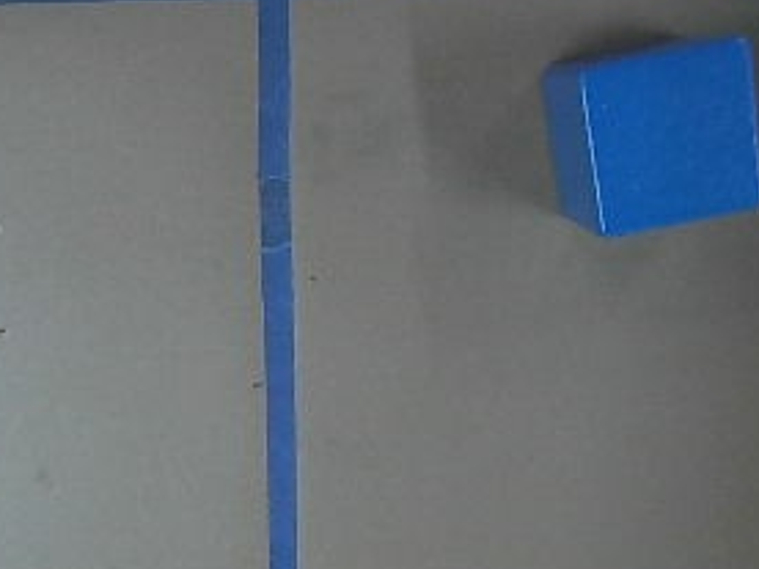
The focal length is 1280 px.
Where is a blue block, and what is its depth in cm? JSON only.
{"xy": [658, 125], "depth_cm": 36.6}
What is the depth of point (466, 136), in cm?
41.4
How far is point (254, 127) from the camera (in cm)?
41.2
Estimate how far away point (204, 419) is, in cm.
43.8
